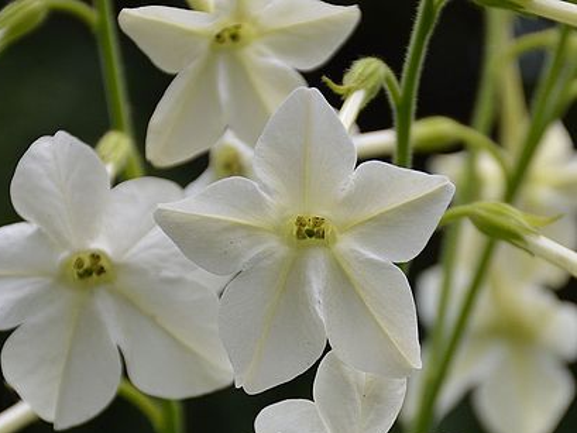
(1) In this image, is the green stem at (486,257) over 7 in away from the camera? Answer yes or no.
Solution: yes
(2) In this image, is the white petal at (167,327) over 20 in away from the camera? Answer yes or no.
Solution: no
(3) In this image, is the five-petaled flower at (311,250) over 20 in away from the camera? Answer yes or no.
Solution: no
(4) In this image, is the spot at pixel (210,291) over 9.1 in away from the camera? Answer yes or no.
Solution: yes
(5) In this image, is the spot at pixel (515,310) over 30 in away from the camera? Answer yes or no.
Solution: no
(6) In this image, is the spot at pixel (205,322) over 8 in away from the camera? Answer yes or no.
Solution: yes
